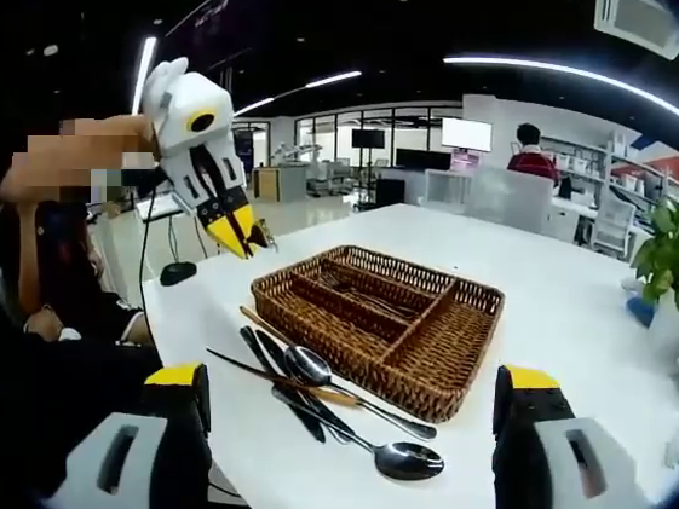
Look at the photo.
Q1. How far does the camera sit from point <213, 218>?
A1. 21.5 centimeters

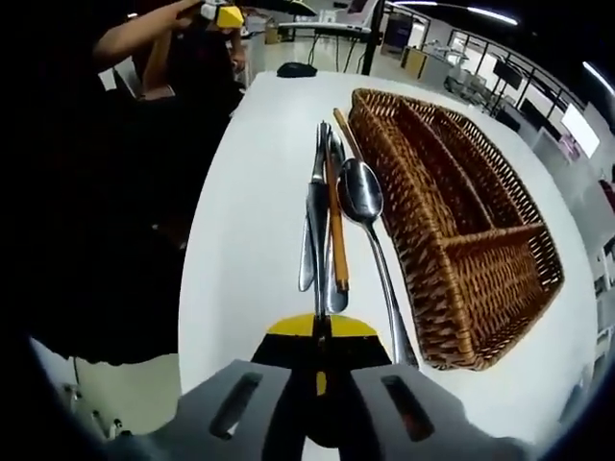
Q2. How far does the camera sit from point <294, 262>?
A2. 15.7 centimeters

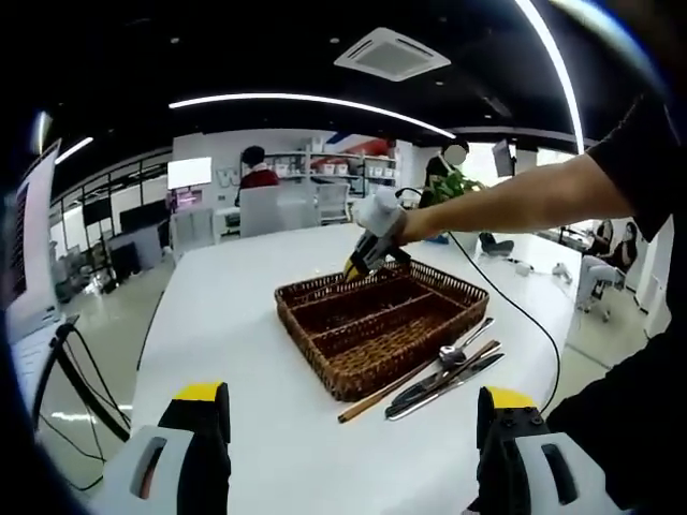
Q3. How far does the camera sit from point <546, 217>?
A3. 22.7 centimeters

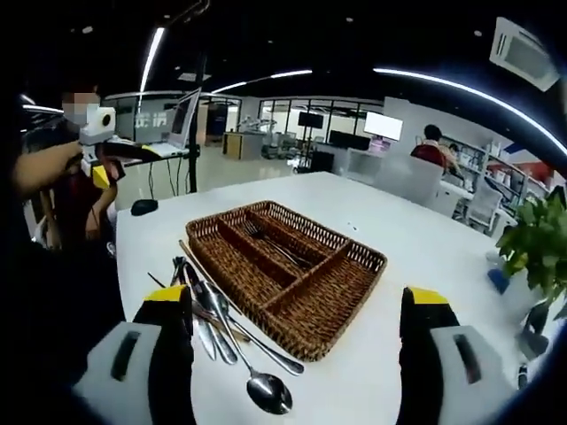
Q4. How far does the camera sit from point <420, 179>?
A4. 93.7 centimeters

